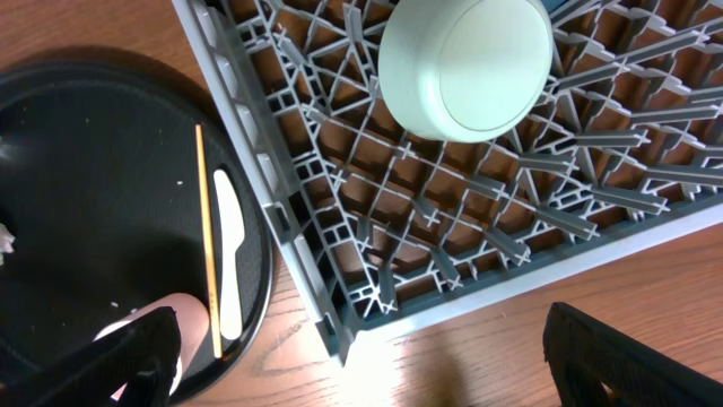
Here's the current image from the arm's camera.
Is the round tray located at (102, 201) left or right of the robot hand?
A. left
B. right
A
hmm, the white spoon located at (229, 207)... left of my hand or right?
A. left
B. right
A
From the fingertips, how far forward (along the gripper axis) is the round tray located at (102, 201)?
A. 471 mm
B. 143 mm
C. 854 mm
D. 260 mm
D
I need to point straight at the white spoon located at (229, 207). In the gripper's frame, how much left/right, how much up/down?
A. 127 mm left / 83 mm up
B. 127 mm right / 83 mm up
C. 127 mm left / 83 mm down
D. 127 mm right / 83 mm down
C
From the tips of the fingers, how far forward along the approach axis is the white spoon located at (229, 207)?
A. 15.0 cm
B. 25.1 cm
B
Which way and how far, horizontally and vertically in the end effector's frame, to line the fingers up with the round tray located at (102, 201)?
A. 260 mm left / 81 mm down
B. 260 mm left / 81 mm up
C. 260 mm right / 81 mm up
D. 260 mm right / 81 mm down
A
